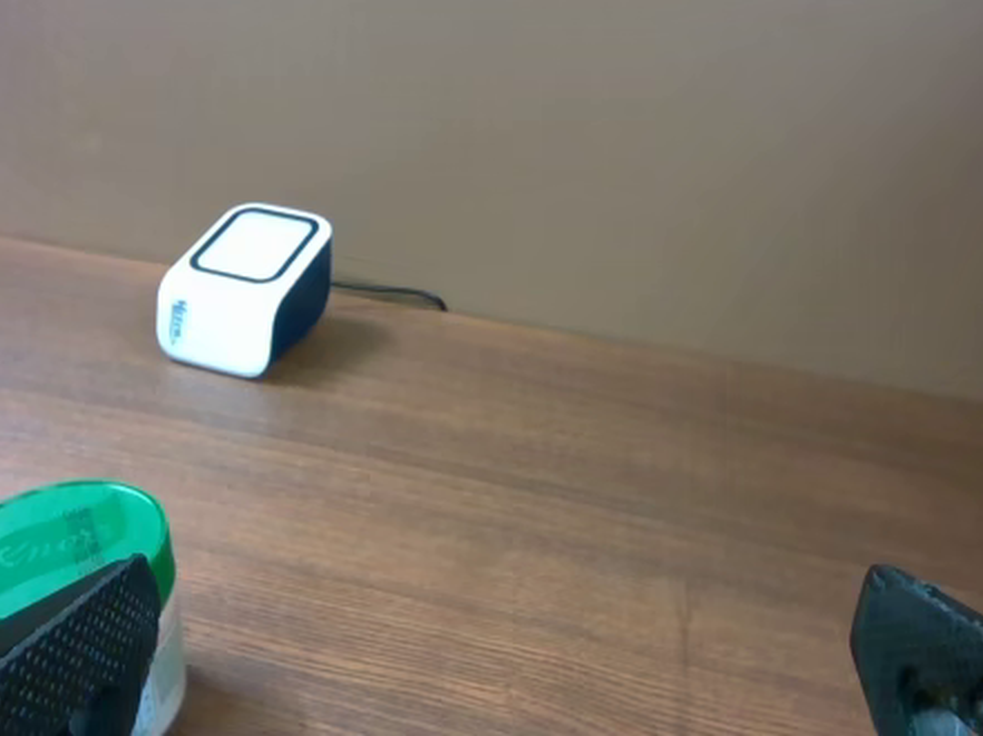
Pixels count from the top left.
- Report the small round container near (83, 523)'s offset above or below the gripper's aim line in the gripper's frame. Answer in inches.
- The up/down move of the end effector in its own frame that lines it up with the small round container near (83, 523) is 3.4 in down.
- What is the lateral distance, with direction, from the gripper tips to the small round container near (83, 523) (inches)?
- For the small round container near (83, 523): 5.6 in to the left.
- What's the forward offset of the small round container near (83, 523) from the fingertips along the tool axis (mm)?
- It's 118 mm.
